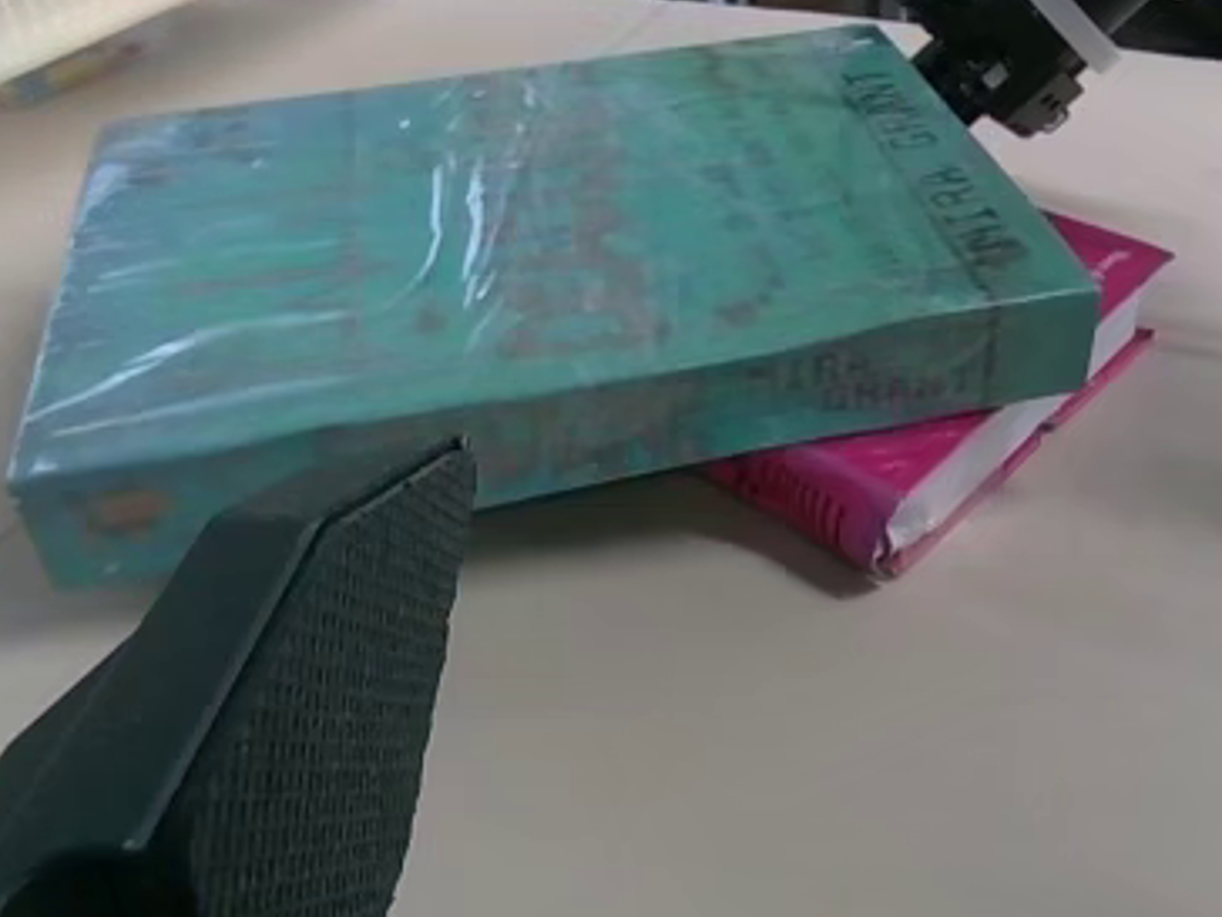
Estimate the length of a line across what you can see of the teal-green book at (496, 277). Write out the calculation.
Actual size ≈ 24.4 cm
Edge pixels: (39, 369), (1003, 176)
Size in the image = √((1003 − 39)² + (369 − 176)²) = 983 px
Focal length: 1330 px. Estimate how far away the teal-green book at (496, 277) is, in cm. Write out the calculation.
Distance = focal length × actual size / size in the image = 1330 × 24.4 / 983 = 33.0 cm
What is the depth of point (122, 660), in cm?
6.6
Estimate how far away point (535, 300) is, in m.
0.316
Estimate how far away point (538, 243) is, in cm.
33.8
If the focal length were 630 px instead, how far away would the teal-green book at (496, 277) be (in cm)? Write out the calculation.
Distance = focal length × actual size / size in the image = 630 × 24.4 / 983 = 15.6 cm
